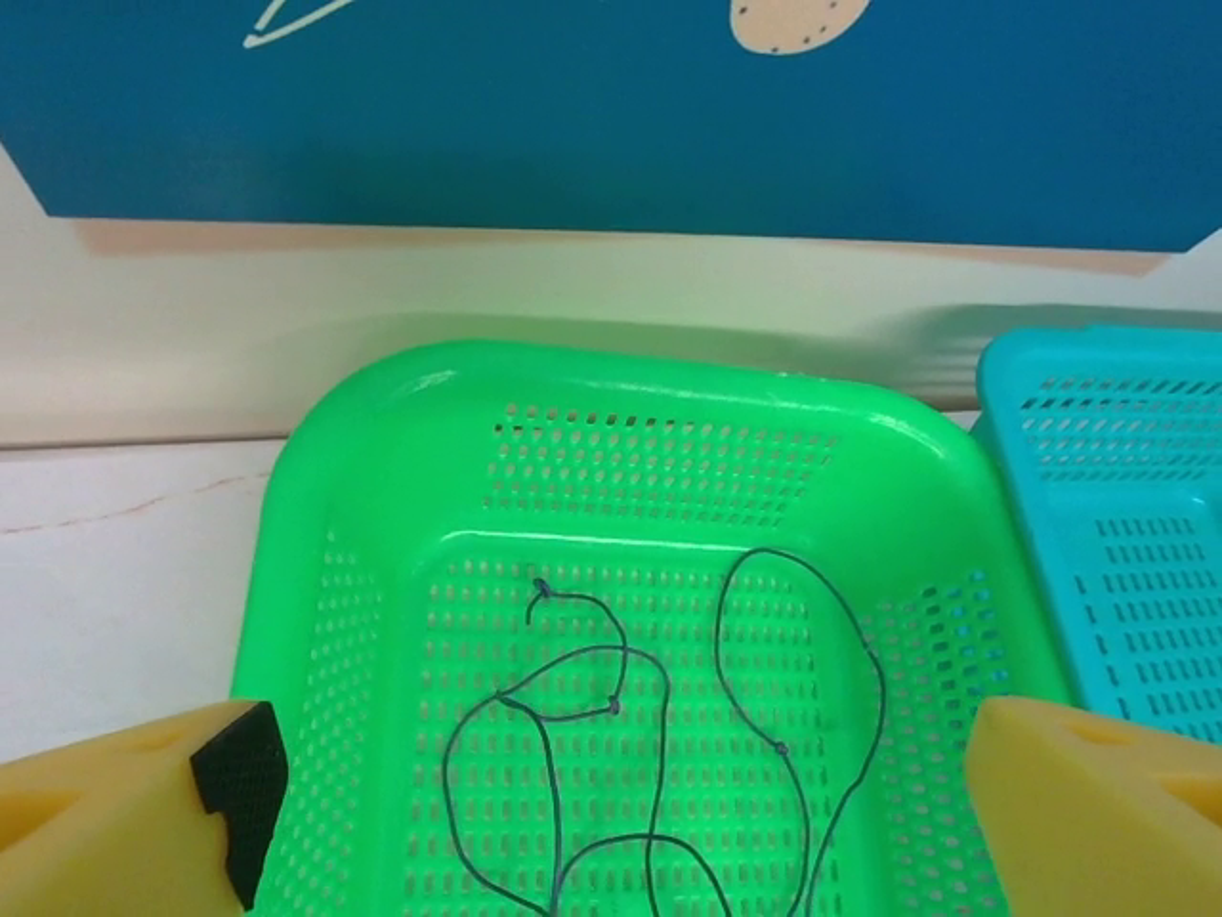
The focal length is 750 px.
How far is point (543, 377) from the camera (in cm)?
25.5
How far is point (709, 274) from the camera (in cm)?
27.4
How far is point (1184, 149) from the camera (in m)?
0.253
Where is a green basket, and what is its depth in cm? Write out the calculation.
Location: (594, 373)
Endpoints: (241, 629), (1047, 629)
Apparent span = 1047 − 241 = 806 px
Actual span ≈ 25.4 cm
Distance from the camera = focal length × actual span / apparent span = 750 × 25.4 / 806 = 23.6 cm
